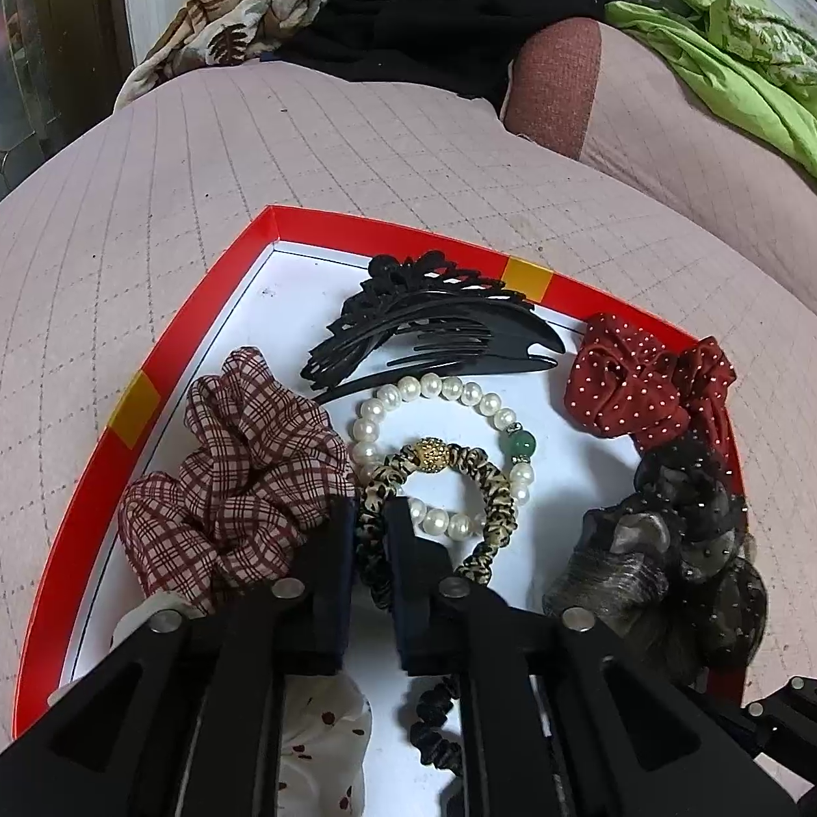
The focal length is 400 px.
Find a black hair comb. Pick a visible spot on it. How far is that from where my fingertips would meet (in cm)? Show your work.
Where the fingertips would meet: pixel (371, 511), depth ≈ 13.1 cm
Black hair comb: pixel (428, 324), depth ≈ 15.2 cm
Forward = object depth - fingertip depth = 15.2 - 13.1 = 2.1 cm
Right of the fingertips ≈ 2.2 cm
Down from the fingertips ≈ -6.7 cm
Total distance = √(forward² + right² + down²) = √(2.1² + 2.2² + (-6.7)²) = 7.4 cm
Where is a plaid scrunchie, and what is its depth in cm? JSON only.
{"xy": [246, 466], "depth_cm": 11.2}
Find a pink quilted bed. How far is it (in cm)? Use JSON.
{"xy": [51, 311], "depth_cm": 18.0}
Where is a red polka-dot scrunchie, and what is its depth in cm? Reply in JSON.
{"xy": [636, 376], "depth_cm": 15.2}
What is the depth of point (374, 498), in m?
0.13
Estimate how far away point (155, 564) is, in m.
0.09
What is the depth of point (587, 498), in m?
0.15
